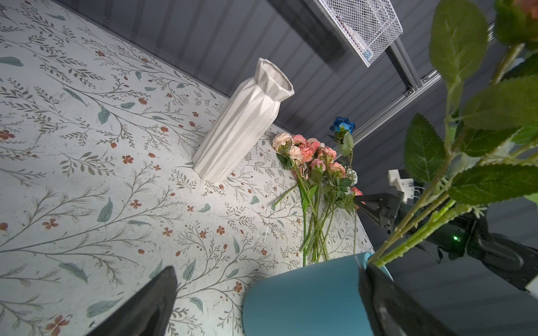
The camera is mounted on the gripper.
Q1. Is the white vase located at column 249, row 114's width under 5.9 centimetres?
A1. no

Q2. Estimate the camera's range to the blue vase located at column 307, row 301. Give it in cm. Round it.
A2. 23 centimetres

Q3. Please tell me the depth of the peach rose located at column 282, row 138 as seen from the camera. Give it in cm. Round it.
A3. 62 centimetres

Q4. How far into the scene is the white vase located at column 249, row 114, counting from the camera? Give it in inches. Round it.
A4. 12 inches

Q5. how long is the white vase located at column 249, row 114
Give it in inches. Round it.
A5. 10 inches

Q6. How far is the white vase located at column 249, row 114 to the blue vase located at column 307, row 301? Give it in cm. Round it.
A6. 25 centimetres

